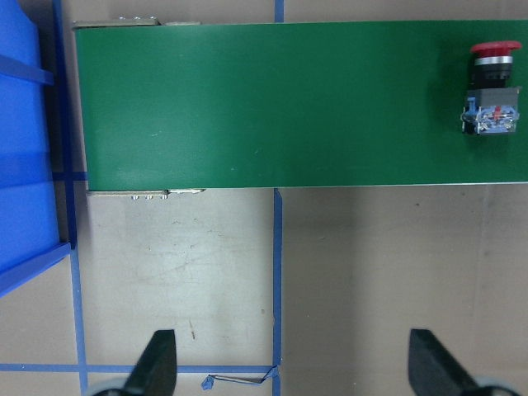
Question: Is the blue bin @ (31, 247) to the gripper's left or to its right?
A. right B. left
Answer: B

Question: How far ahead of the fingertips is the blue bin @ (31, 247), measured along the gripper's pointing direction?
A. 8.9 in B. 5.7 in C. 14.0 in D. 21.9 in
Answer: A

